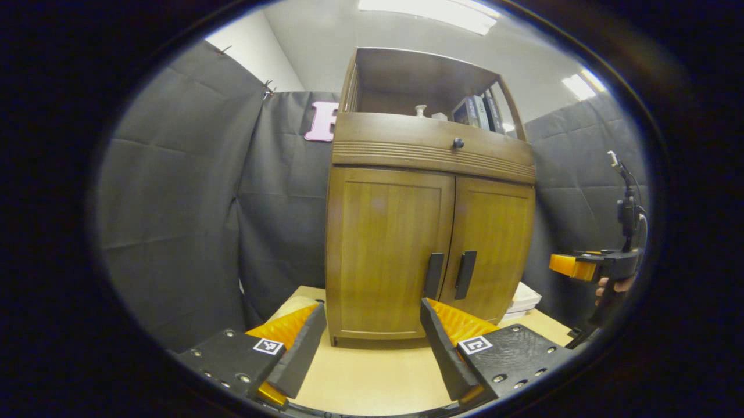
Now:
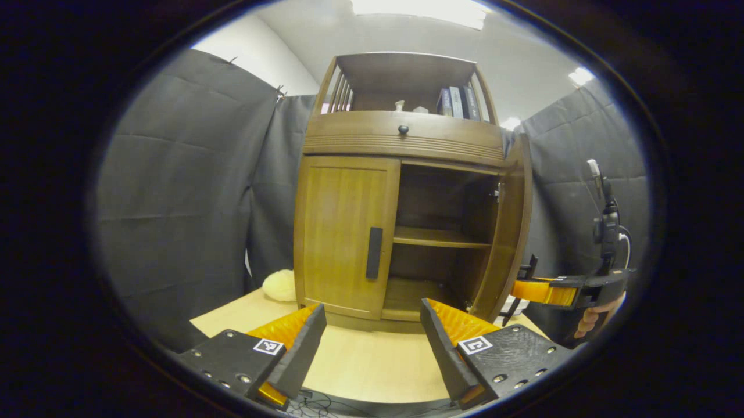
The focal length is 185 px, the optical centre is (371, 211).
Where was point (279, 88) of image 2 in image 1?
[267, 83]
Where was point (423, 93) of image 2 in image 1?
[434, 98]
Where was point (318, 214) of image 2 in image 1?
[360, 240]
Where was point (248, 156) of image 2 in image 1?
[234, 161]
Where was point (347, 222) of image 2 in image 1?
[397, 247]
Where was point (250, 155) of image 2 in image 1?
[236, 160]
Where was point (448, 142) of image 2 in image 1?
[493, 159]
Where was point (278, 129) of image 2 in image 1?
[266, 129]
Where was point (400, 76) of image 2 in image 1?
[416, 79]
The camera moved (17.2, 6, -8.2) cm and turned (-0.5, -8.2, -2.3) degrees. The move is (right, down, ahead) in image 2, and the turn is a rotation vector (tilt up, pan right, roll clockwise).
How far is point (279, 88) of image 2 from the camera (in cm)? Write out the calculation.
In image 1: (267, 83)
Lens distortion: too large to triangulate
Estimated depth ≈ 112.2 cm
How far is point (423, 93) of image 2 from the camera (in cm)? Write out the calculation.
In image 1: (434, 98)
Lens distortion: too large to triangulate
Estimated depth ≈ 75.2 cm
